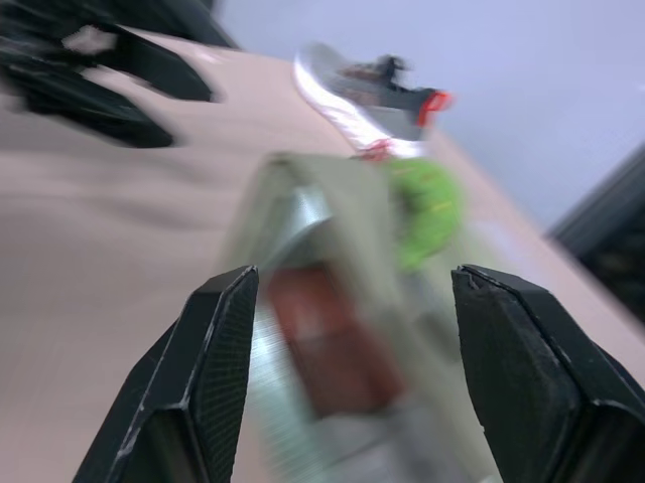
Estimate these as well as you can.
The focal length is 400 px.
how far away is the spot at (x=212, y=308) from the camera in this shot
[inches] The depth is 2.9 inches.
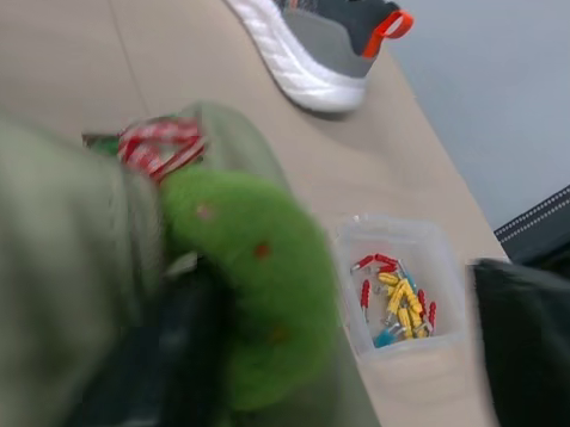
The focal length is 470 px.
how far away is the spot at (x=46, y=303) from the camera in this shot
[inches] The depth is 3.3 inches.
